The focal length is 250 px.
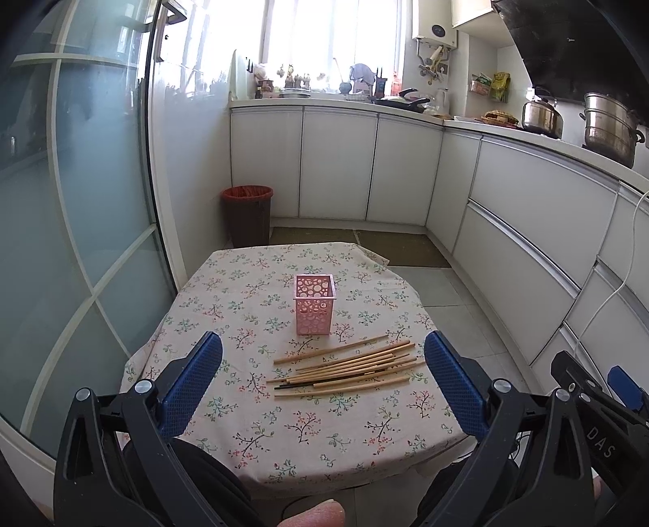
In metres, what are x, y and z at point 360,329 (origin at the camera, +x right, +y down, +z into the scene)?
(0.075, 0.137, 0.516)

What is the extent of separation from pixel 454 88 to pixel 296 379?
2.081m

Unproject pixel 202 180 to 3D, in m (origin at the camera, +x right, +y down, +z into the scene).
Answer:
(-0.524, -0.363, 0.939)

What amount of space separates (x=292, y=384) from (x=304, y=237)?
3.615 feet

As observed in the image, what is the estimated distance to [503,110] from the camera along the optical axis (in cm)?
115.2

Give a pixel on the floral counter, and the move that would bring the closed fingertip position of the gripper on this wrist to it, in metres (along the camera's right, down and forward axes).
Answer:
[260, 430], offset (-0.098, 0.216, 0.181)

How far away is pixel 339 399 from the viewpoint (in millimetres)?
375

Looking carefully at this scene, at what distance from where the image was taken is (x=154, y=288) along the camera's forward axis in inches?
19.06

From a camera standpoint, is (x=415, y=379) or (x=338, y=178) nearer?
(x=415, y=379)

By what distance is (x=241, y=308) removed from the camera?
0.544 meters

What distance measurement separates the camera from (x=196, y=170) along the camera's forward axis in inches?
34.23

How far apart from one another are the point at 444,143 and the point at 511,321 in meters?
1.023

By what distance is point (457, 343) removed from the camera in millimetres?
811

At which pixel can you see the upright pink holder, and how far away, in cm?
(313, 304), 45.1 cm

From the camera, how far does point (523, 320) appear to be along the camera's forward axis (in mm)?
659

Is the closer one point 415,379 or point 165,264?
point 415,379

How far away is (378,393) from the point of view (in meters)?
0.384

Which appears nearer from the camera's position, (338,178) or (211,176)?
(211,176)

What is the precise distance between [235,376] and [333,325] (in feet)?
0.760
